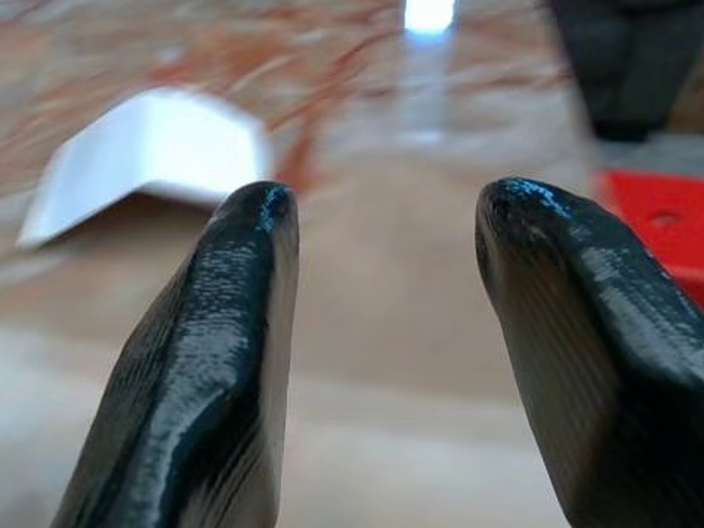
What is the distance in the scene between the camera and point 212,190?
236mm

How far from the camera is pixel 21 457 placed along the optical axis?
6.20 inches

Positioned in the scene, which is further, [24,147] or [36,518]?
[24,147]

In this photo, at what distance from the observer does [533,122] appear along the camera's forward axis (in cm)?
33.9

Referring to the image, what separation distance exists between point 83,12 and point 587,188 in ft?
1.776

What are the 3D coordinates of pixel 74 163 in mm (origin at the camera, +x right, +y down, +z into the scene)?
(-127, -46, 267)

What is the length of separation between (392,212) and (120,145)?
12.4 centimetres

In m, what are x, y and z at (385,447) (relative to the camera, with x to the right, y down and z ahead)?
(0.008, 0.047, 0.159)

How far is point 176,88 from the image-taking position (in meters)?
0.384

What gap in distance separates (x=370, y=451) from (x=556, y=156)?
0.660ft

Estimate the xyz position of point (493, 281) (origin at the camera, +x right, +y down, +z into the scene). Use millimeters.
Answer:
(22, 3, 96)

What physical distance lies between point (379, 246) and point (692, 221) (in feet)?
2.566

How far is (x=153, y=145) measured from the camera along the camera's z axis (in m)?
0.250

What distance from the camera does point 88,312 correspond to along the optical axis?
20.4 cm

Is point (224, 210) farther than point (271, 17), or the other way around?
point (271, 17)

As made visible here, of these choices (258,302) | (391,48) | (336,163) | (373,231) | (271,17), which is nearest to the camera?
(258,302)

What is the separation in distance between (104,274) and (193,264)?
0.171 meters

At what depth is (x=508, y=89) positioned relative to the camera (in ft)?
1.256

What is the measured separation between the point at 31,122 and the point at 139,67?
0.111 m

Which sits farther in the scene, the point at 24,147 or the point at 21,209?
the point at 24,147

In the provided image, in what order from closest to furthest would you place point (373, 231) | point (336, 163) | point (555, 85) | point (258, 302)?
point (258, 302) < point (373, 231) < point (336, 163) < point (555, 85)

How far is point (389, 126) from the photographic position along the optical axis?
33.4 centimetres

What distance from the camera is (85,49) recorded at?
1.537 feet
